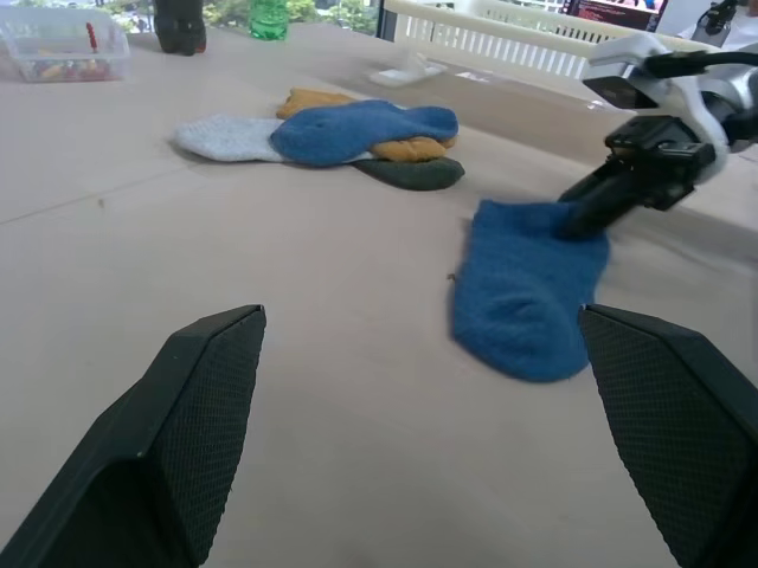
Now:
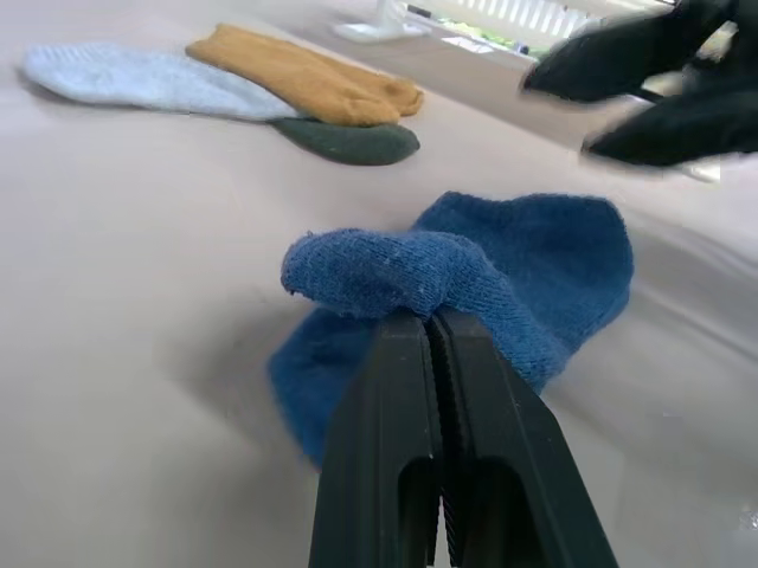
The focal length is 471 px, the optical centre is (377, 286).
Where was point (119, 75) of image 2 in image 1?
[239, 138]
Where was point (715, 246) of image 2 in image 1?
[695, 228]
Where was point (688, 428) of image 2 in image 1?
hidden
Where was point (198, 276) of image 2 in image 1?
[349, 272]
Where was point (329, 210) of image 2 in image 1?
[414, 224]
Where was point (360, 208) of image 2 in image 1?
[434, 221]
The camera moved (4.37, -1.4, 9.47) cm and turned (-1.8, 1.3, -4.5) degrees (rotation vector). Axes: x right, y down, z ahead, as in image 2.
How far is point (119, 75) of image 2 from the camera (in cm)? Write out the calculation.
Match in image 1: (239, 138)
Lens distortion: small
With the camera's turn undone = (239, 138) rotated by (1.8, -1.3, 4.5) degrees = (239, 109)
Disparity in x = 239 - 119 = 120 px
Pixels from centre = 239 - 377 = -138 px
Depth = (focal length * move right - pixels from centre * move ahead) / disparity = (471 * 4.37 - (-138) * 9.47) / 120 = (2058.27 - (-1306.86)) / 120 = 3365.13 / 120 = 28.0 cm
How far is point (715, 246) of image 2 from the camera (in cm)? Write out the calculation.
Match in image 1: (695, 228)
Lens distortion: small
With the camera's turn undone = (695, 228) rotated by (1.8, -1.3, 4.5) degrees = (685, 238)
Disparity in x = 685 - 715 = -30 px
Pixels from centre = 685 - 377 = 308 px
Depth = (focal length * move right - pixels from centre * move ahead) / disparity = (471 * 4.37 - 308 * 9.47) / (-30) = (2058.27 - 2916.76) / (-30) = -858.49 / (-30) = 28.6 cm
